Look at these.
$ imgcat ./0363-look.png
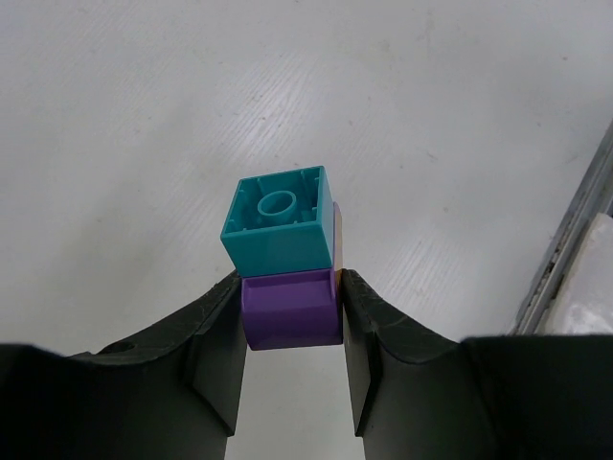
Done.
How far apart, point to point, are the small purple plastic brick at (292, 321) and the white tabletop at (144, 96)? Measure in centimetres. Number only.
28.6
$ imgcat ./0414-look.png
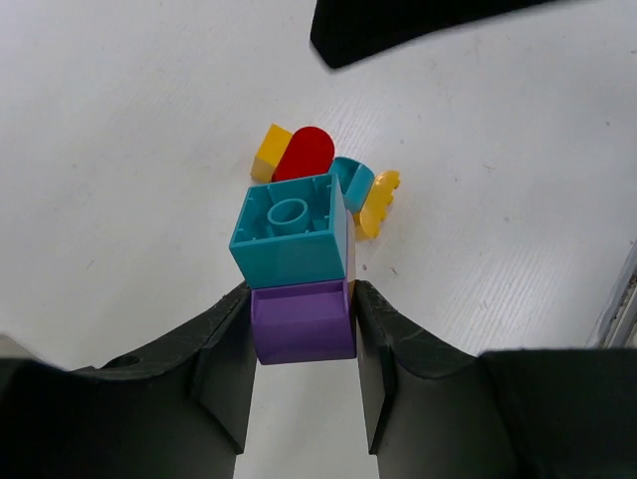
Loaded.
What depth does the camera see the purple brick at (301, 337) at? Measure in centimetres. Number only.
12.0
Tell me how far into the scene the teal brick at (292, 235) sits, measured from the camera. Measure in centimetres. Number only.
11.1
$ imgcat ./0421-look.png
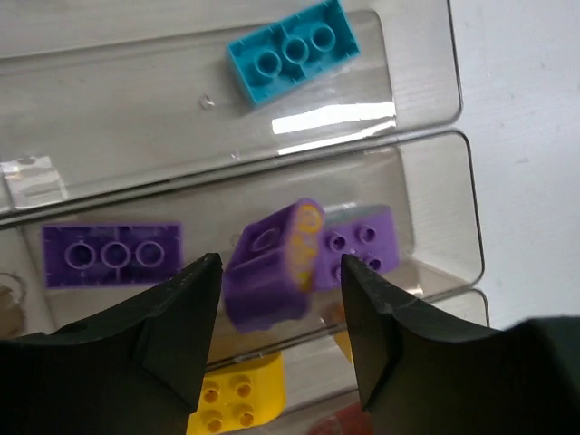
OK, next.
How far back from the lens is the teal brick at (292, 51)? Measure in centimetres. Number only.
18.2
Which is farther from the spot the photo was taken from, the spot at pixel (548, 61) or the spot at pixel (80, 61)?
spot at pixel (548, 61)
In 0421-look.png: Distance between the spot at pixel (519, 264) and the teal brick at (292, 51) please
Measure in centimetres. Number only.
21.6
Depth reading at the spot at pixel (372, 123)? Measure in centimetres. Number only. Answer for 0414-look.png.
38.5
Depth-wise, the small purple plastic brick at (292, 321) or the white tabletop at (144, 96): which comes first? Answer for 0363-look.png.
small purple plastic brick
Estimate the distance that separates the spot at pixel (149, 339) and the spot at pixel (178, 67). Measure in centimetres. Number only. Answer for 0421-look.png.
15.9
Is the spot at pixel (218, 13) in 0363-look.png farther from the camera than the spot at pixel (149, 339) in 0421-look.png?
yep
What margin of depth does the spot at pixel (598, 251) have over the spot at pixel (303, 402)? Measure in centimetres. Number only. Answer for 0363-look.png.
6.9
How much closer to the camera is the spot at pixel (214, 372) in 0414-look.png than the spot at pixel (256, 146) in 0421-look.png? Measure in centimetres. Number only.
12.3
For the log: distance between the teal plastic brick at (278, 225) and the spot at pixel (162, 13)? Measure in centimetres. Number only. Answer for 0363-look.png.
31.5
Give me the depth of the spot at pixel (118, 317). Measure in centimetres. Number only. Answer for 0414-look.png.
34.9
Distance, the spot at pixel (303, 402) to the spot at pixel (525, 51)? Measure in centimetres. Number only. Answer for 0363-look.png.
42.7
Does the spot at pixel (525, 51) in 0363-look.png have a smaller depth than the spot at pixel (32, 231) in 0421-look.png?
nope
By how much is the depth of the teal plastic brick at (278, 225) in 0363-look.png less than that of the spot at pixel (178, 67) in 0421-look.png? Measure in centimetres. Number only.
7.1
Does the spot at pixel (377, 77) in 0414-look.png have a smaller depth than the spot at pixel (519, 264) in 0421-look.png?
nope
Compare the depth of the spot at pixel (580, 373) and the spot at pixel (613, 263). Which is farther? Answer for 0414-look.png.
spot at pixel (613, 263)
